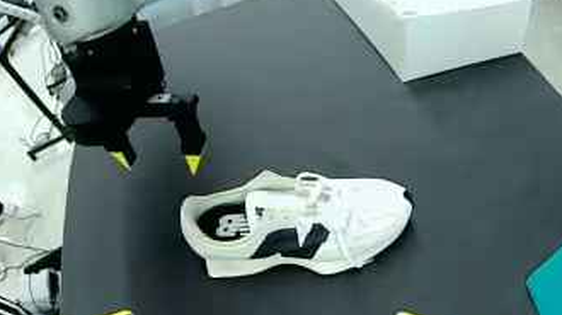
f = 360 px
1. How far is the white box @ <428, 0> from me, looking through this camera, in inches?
25.7 inches.
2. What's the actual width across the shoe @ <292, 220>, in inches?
4.4 inches.
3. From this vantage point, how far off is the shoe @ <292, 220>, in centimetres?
40.5 centimetres.
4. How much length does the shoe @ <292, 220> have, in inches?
11.0 inches.
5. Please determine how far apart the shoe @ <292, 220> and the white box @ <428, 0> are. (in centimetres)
61.1 centimetres.
